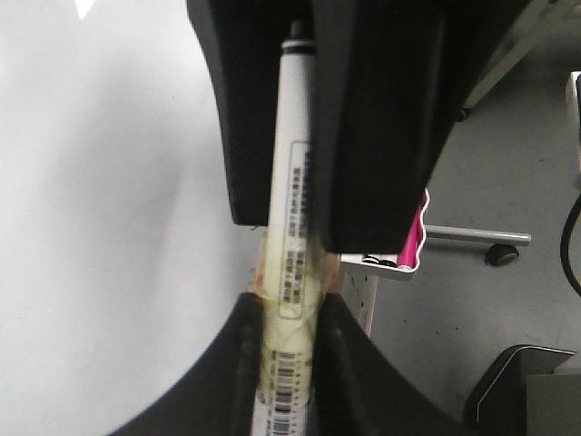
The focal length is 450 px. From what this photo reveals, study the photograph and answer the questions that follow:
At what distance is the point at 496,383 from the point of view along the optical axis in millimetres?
920

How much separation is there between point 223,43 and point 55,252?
116mm

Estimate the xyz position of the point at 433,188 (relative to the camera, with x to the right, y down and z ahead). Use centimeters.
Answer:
(38.1, -3.1, 120.1)

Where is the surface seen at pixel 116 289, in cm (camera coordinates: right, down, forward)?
(-7.3, 3.7, 18.9)

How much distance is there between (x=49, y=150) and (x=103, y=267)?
5.2 cm

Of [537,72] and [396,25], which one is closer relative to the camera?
[396,25]

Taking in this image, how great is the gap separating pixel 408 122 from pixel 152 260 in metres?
0.148

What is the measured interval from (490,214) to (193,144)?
1.077 m

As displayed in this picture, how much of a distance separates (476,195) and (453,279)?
240mm

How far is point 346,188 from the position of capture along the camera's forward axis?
0.094 meters

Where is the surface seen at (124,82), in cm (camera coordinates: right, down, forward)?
(-7.6, -5.4, 20.7)

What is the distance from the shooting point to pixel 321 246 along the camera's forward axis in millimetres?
107

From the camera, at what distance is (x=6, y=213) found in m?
0.167

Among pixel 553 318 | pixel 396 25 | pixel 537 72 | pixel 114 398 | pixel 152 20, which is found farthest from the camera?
pixel 537 72

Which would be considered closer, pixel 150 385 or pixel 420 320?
pixel 150 385

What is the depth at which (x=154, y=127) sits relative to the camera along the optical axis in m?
0.213

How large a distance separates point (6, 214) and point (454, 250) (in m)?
1.084

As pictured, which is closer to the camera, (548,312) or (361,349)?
(361,349)

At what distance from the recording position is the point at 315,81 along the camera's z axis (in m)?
0.099

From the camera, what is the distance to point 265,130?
0.117m

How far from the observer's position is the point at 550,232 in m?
1.110

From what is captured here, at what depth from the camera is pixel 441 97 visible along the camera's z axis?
8.9cm

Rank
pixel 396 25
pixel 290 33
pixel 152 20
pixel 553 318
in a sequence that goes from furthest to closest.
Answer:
pixel 553 318 → pixel 152 20 → pixel 290 33 → pixel 396 25
